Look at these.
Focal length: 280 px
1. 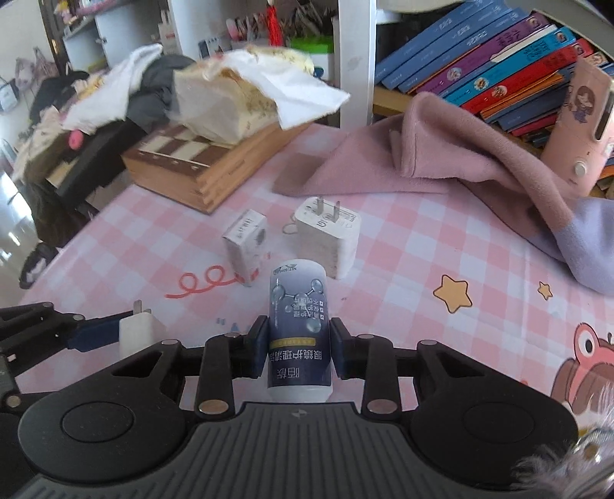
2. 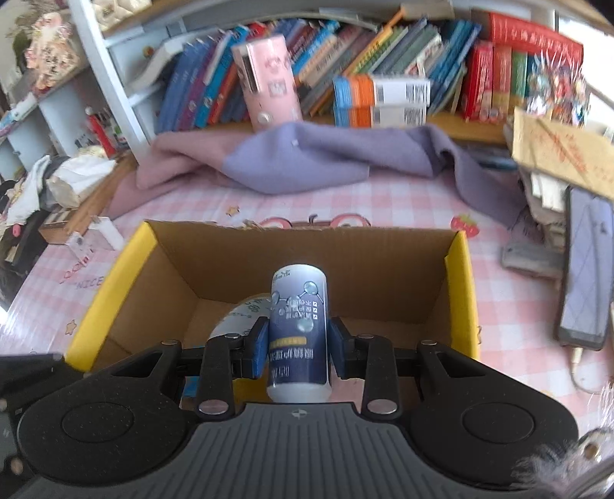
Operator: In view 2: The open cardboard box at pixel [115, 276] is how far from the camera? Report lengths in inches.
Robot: 7.3 in
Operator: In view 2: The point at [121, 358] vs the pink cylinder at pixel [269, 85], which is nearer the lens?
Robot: the point at [121, 358]
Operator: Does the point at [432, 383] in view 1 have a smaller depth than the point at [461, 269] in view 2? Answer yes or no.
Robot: yes
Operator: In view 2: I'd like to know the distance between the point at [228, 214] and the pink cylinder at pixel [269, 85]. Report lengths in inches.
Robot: 8.0 in
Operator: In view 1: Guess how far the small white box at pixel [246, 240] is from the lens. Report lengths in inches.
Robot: 7.2 in
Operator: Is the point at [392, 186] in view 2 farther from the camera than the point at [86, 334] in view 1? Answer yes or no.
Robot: yes
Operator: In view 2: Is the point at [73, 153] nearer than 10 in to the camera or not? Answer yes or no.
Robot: no
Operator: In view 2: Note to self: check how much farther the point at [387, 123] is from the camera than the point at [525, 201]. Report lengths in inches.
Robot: 3.9 in
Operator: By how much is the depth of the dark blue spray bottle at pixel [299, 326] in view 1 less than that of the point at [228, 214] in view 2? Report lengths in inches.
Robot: 10.6 in
